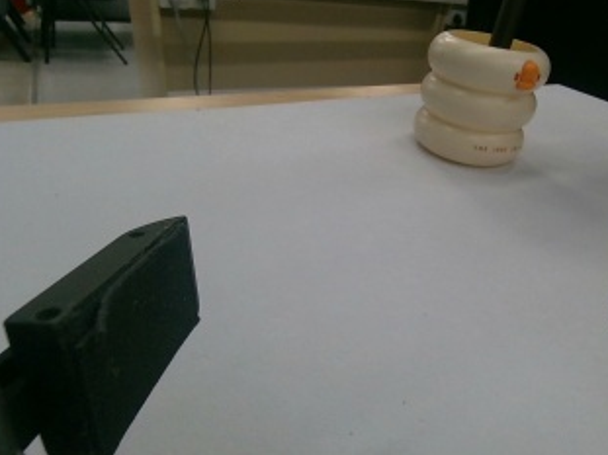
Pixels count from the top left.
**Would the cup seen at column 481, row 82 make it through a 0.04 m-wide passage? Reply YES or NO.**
NO

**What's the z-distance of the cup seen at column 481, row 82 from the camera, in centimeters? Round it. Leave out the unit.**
34

